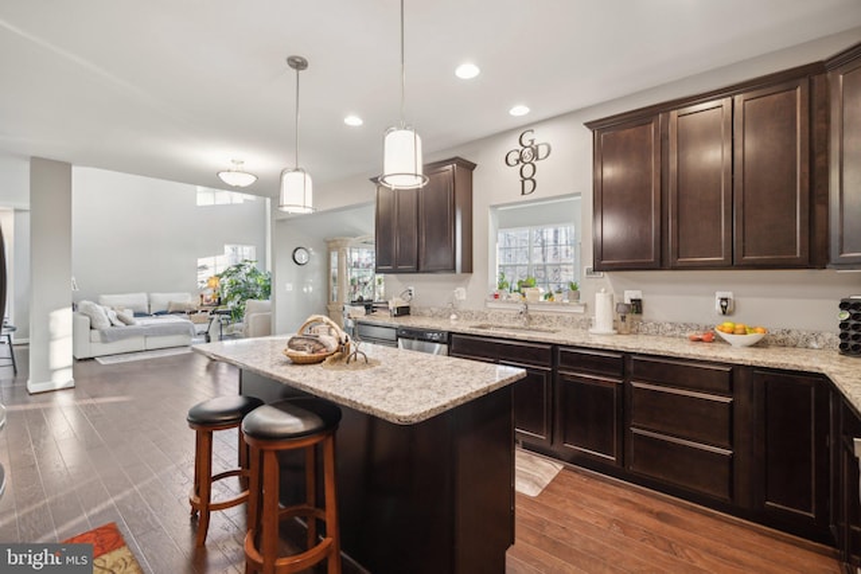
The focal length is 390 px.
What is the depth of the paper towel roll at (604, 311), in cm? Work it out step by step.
Edges: (603, 288), (603, 333)
Actual size: about 34.5 cm
Apparent size = 333 - 288 = 45 px
Distance from the camera = focal length * actual size / apparent size = 390 * 34.5 / 45 = 299.0 cm
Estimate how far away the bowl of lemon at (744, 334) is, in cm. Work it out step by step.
Edges: (714, 328), (764, 337)
Actual size: about 31.4 cm
Apparent size = sqrt((764 - 714)^2 + (337 - 328)^2) = 51 px
Distance from the camera = focal length * actual size / apparent size = 390 * 31.4 / 51 = 240.1 cm
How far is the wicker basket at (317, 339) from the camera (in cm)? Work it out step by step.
Edges: (286, 344), (351, 344)
Actual size: about 34.4 cm
Apparent size = 351 - 286 = 65 px
Distance from the camera = focal length * actual size / apparent size = 390 * 34.4 / 65 = 206.4 cm
